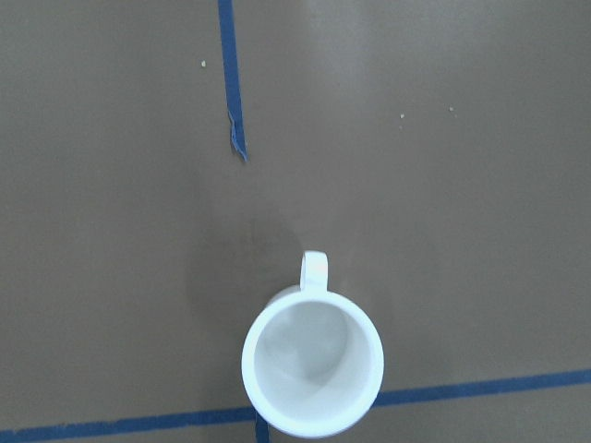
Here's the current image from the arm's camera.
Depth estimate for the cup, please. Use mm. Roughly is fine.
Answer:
289 millimetres
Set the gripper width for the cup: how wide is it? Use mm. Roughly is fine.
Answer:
75 millimetres
